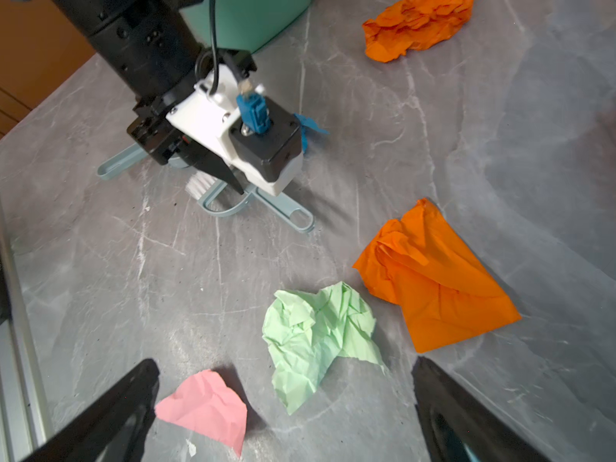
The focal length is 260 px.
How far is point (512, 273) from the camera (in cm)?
20.7
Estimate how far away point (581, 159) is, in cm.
22.2
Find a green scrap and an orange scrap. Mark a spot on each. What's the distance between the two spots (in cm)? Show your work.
Green scrap: pixel (320, 326), depth ≈ 20.2 cm
Orange scrap: pixel (418, 266), depth ≈ 20.8 cm
Difference across the image ≈ 9.0 cm
Depth difference = 20.8 − 20.2 = 0.6 cm
Distance = √(difference across the image² + depth difference²) = √(9.0² + 0.6²) = 9.0 cm
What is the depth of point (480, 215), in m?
0.228
